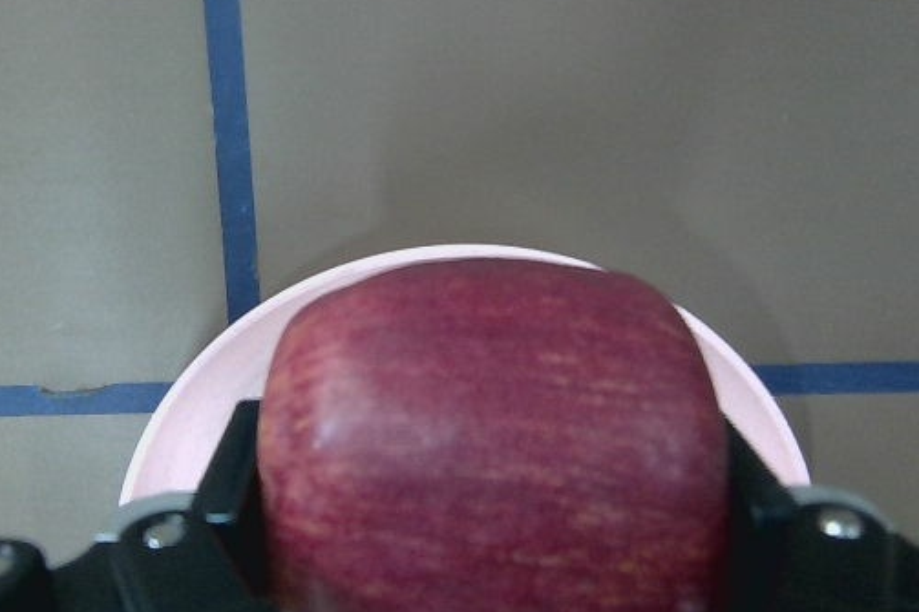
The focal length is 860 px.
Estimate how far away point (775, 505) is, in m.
0.112
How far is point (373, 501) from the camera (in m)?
0.113
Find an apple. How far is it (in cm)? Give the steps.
Location: (492, 435)
Edge pixels: (260, 466), (726, 466)
Size in the image = 726 - 260 = 466 px
True size: about 6.5 cm
Distance = focal length * true size / size in the image = 860 * 6.5 / 466 = 12.0 cm
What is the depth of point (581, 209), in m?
0.248
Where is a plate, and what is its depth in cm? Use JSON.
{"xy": [227, 373], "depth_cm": 23.7}
